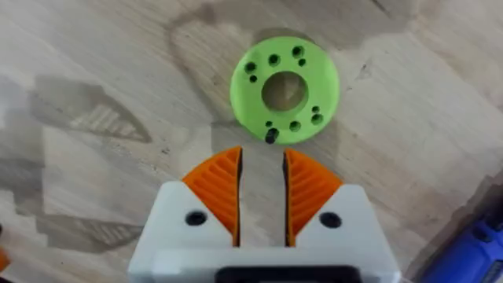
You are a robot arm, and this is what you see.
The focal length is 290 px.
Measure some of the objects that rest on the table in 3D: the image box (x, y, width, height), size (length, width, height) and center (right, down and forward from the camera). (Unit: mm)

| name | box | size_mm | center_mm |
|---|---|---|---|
| green round disc | [230, 37, 110, 107] | [86, 83, 21] | [27, -42, 239] |

